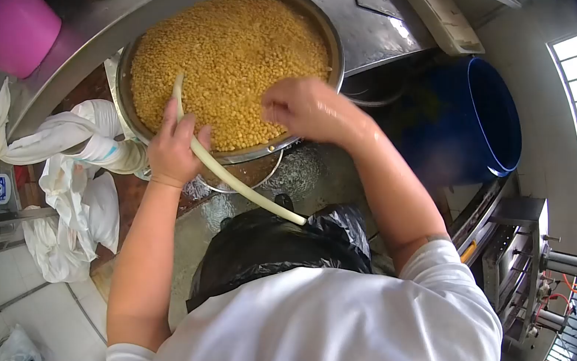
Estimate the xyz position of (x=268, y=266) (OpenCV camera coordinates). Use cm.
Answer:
(-2.7, 11.5, 29.0)

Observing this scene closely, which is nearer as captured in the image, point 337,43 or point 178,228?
point 337,43

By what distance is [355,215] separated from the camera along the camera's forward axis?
633mm

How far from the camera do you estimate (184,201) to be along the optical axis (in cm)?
118.8

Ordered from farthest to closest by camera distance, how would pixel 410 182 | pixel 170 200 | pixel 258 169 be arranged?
pixel 258 169
pixel 170 200
pixel 410 182

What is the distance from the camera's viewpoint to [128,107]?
0.369 metres

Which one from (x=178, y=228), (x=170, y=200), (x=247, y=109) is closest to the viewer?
(x=170, y=200)

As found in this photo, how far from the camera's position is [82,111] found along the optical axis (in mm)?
816

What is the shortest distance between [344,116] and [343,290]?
0.208 m

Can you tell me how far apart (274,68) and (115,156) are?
36.0cm

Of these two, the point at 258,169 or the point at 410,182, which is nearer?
the point at 410,182

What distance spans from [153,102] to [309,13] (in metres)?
0.410

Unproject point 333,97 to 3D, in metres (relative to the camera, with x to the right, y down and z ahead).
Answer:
(0.059, -0.108, 0.278)

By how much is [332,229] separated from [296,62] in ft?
1.209

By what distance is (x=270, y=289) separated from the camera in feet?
0.786

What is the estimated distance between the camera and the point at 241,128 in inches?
16.05

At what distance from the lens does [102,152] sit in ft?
1.000

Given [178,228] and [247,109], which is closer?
[247,109]

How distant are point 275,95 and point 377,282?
26.8 centimetres

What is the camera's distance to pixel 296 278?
255 mm

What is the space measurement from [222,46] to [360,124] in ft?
1.110

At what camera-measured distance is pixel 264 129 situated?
0.414 m

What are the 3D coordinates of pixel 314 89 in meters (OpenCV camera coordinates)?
(0.034, -0.116, 0.273)
